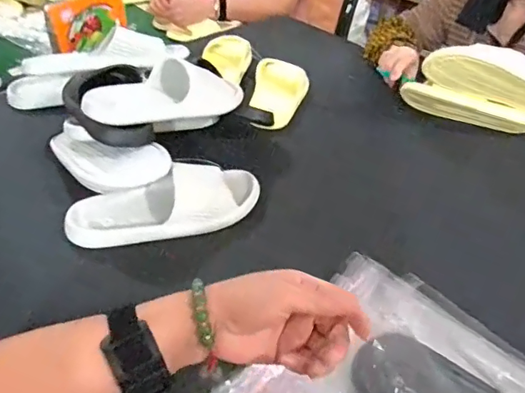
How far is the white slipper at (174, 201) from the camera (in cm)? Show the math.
Edges: (64, 218), (260, 189)
Physical span across the line of sight: about 26.6 cm
Apparent span = sqrt((260 - 64)^2 + (218 - 189)^2) = 198 px
Focal length: about 480 px
Distance from the camera = focal length * physical span / apparent span = 480 * 26.6 / 198 = 64.5 cm
